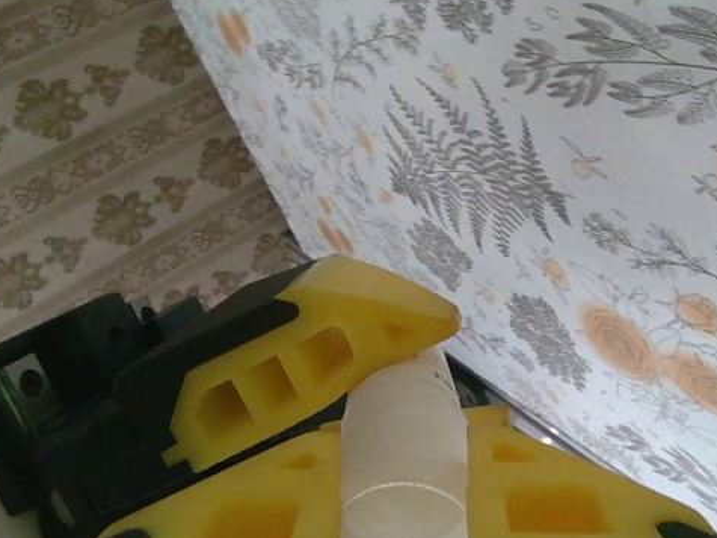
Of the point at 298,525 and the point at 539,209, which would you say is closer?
the point at 298,525

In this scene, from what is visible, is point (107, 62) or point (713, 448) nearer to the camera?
point (713, 448)

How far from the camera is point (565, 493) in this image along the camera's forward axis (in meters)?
0.072

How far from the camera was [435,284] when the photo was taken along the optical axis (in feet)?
1.344

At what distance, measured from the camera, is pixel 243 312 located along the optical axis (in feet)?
0.400

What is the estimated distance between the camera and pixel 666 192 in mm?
181

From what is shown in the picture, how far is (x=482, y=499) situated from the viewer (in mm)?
69

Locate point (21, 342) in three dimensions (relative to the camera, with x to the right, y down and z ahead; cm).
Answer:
(-7.5, 1.6, 13.7)

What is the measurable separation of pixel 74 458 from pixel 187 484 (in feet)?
0.075

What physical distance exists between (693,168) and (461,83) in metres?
0.106

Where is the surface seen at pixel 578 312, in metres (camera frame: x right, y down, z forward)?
(0.102, 0.020, 0.269)

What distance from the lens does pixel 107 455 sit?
122 millimetres

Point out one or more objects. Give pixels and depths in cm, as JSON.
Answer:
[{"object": "cap", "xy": [402, 452], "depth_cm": 8.9}]

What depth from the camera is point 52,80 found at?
628 millimetres

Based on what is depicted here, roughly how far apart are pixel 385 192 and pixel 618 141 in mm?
213

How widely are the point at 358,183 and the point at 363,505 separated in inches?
13.91

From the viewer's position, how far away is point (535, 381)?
0.359 metres

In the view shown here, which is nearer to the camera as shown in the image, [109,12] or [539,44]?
[539,44]
